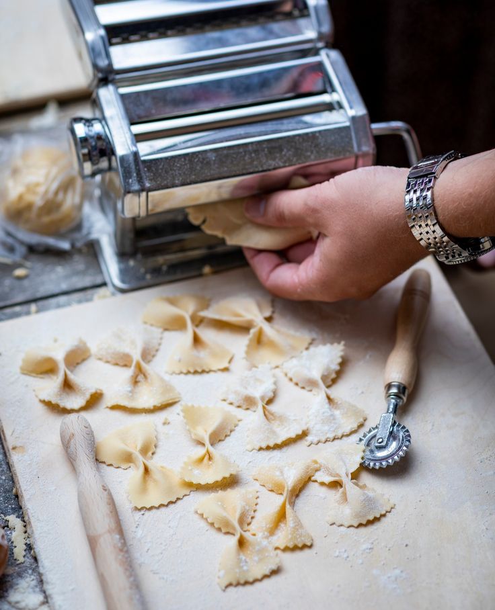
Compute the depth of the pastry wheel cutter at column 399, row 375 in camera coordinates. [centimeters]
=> 76.9 cm
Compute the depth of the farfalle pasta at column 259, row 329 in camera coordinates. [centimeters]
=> 81.6 cm
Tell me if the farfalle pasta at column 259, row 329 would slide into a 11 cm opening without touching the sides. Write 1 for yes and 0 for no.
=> 1
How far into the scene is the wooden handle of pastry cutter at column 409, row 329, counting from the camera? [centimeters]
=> 80.3 cm
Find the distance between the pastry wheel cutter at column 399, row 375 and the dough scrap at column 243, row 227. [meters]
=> 0.181 m
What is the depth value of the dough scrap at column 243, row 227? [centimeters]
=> 84.6 cm
